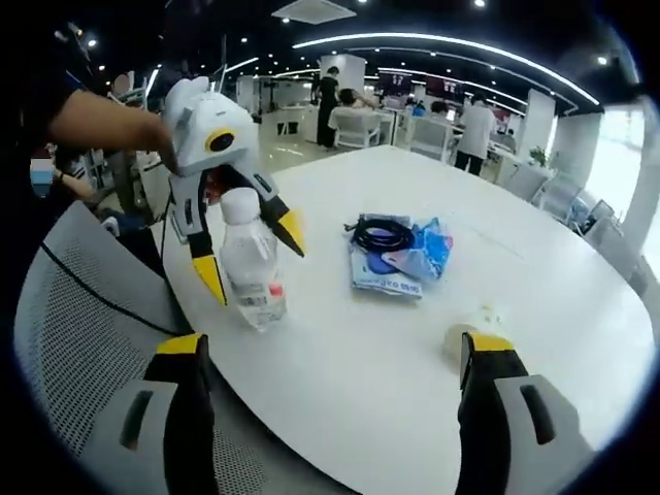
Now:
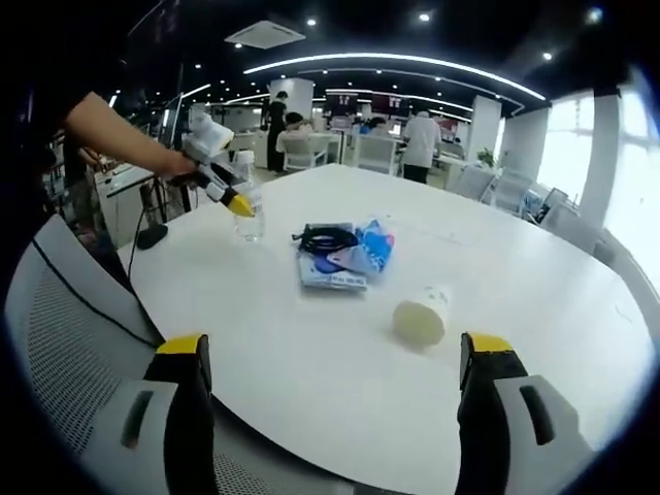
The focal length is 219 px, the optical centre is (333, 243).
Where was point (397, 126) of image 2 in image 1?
[451, 111]
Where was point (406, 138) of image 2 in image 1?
[461, 125]
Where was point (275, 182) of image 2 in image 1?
[327, 160]
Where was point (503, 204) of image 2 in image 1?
[552, 209]
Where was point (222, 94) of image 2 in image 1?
[270, 67]
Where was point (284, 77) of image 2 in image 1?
[335, 53]
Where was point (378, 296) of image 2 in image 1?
[433, 308]
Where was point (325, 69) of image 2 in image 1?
[377, 47]
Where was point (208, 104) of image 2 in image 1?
[257, 77]
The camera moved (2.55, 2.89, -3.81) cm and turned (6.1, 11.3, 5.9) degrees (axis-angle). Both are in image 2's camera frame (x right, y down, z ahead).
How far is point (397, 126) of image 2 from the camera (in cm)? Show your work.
Same point in image 1: (451, 111)
Lens distortion: too large to triangulate
Depth ≈ 281.8 cm
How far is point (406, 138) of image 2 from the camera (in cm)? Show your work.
Same point in image 1: (461, 125)
Lens distortion: too large to triangulate
Depth ≈ 246.2 cm
